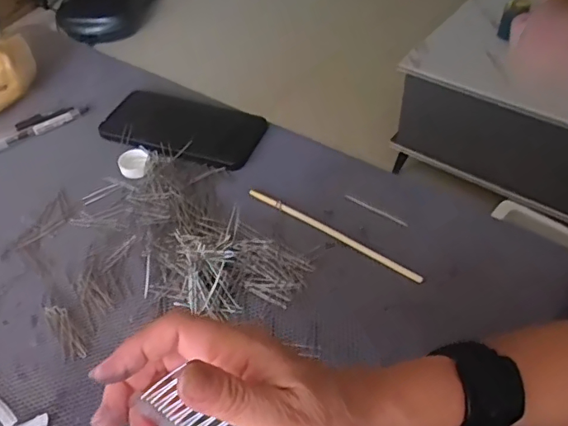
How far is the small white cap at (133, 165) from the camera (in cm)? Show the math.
Edges: (117, 160), (148, 160)
Real span across the line of sight ≈ 3.0 cm
Span in the image = 148 − 117 = 31 px
Focal length ≈ 510 px
Distance = focal length × real span ÷ span in the image = 510 × 3.0 ÷ 31 = 49.4 cm
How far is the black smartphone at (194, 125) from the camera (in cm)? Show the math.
Edges: (111, 113), (257, 145)
Real span across the line of sight ≈ 15.3 cm
Span in the image = √((257 − 111)² + (145 − 113)²) = 149 px
Distance = focal length × real span ÷ span in the image = 510 × 15.3 ÷ 149 = 52.4 cm
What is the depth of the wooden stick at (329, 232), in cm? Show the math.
Edges: (249, 189), (424, 281)
Real span across the line of sight ≈ 16.7 cm
Span in the image = √((424 − 249)² + (281 − 189)²) = 198 px
Distance = focal length × real span ÷ span in the image = 510 × 16.7 ÷ 198 = 43.0 cm
